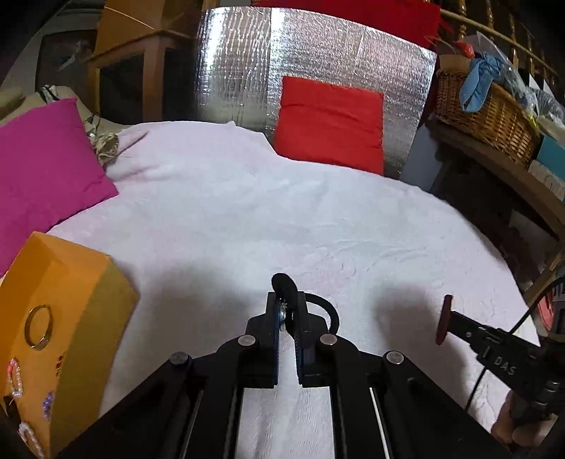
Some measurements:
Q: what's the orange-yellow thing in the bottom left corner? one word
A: Box
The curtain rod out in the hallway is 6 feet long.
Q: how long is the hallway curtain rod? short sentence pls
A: The hallway curtain rod is 6 feet long.
Q: Give an estimate of the distance between the spot at pixel 171,89 and the pale pink bedspread seen at 283,219.
A: 833 mm
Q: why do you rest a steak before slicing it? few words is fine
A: So it keeps its juices
Q: Camera distance of the spot at pixel 242,221?
A: 316 mm
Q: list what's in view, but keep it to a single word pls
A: Pillows
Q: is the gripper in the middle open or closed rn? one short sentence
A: It's mostly closed, with just a narrow gap between the fingers.
